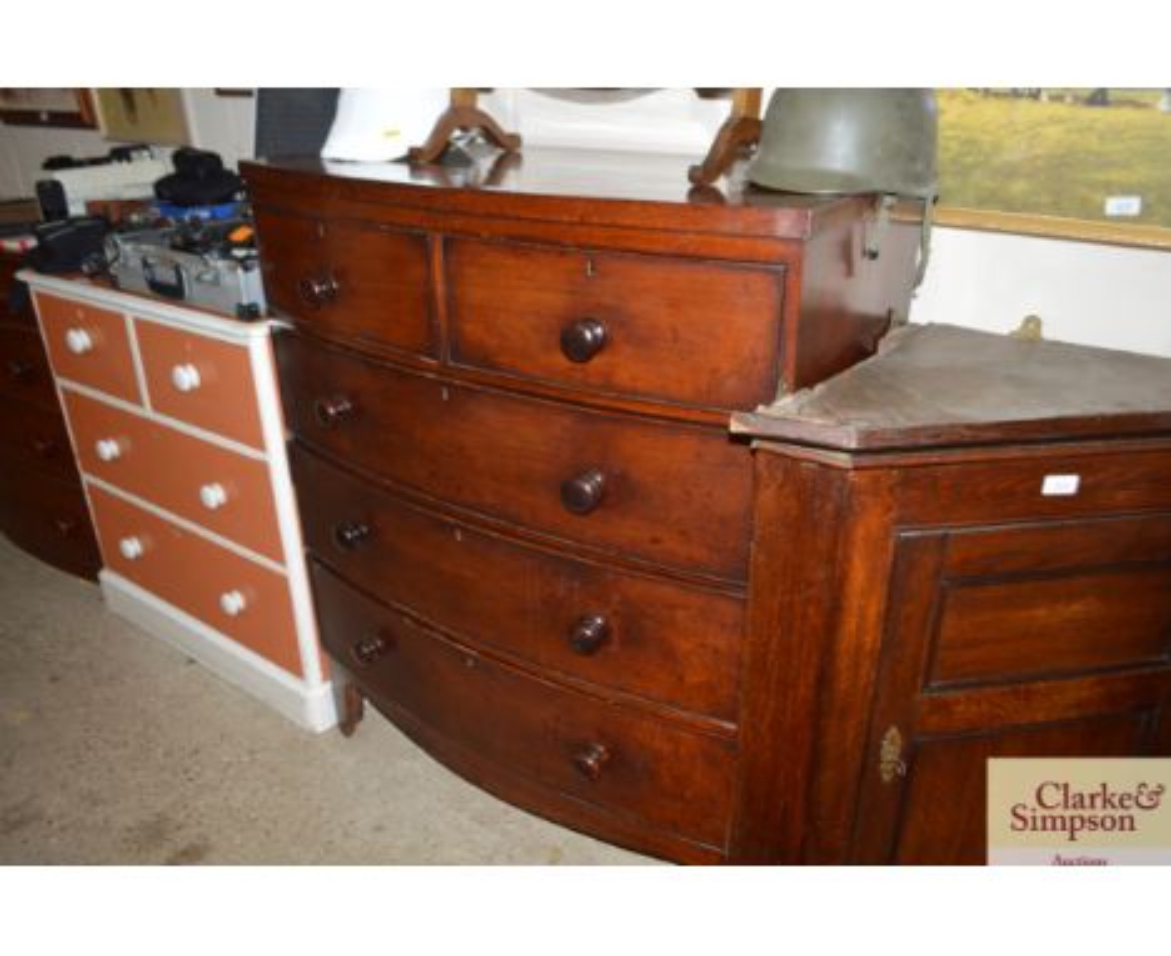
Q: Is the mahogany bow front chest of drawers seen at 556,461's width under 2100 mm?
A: Yes.
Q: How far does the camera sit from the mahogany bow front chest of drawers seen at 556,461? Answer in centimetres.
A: Depth: 183.8 cm.
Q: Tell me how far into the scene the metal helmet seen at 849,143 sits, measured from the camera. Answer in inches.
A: Estimated at 68.9 in.
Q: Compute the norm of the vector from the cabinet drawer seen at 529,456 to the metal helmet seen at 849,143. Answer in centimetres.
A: About 65.6 cm apart.
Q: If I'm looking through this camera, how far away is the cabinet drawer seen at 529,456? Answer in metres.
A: Somewhere near 1.865 m.
